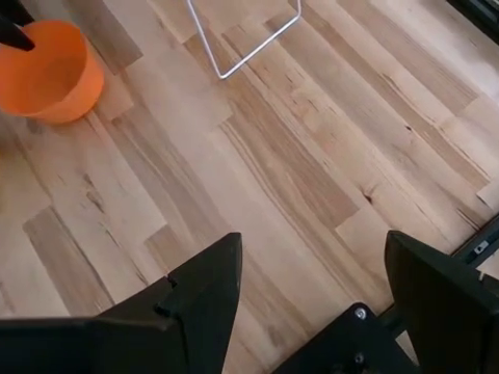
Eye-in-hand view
### If I add a logo on one half, which half keeps it off the orange bowl seen at (45, 81), right or left?
right

### To set a cup down as far from the orange bowl seen at (45, 81) as possible, which side of the image should it go on, right or left?
right

